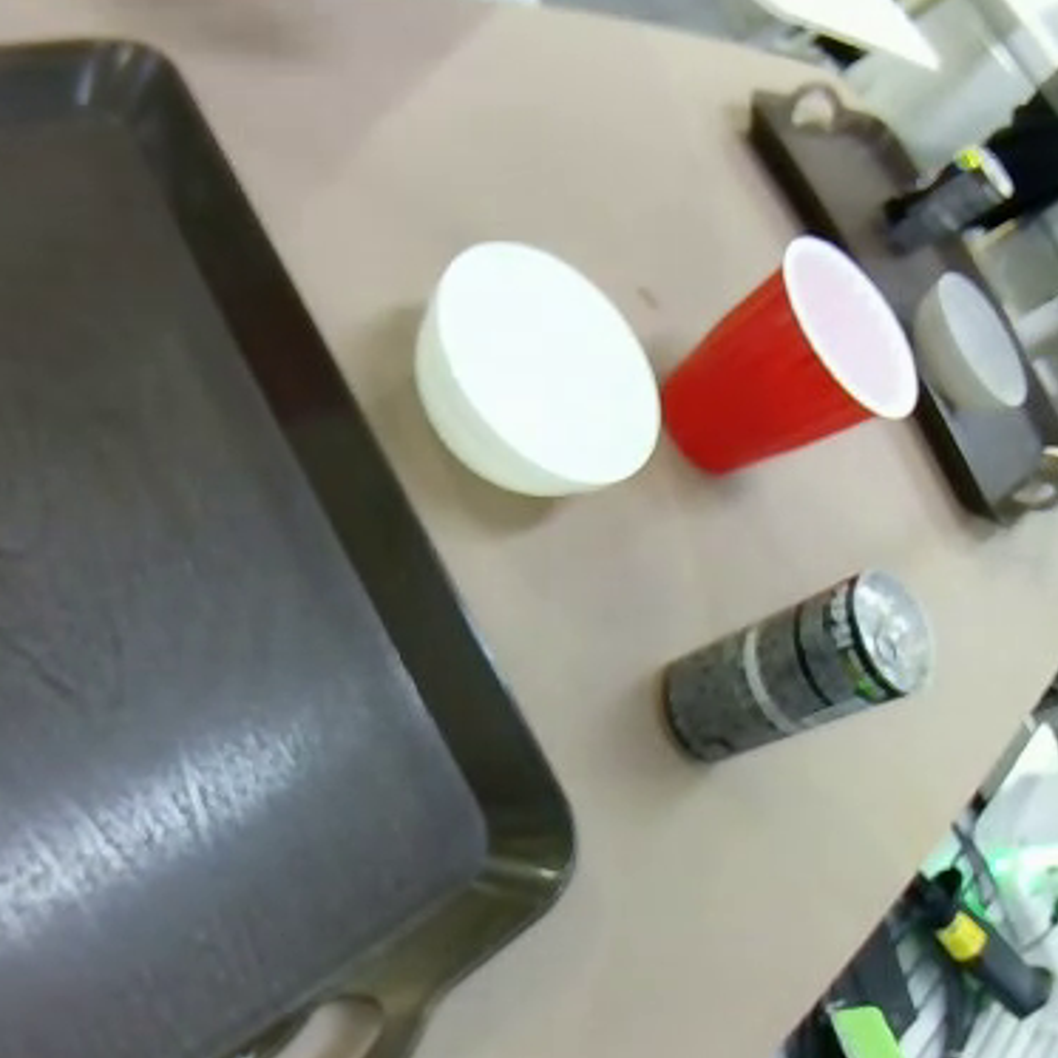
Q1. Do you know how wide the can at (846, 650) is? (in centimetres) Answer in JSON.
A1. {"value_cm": 5.0}

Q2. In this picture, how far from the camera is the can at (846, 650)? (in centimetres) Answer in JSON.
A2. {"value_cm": 36.8}

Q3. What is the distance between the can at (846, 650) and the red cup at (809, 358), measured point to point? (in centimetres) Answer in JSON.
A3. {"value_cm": 14.7}

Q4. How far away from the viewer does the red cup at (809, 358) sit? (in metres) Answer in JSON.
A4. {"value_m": 0.433}

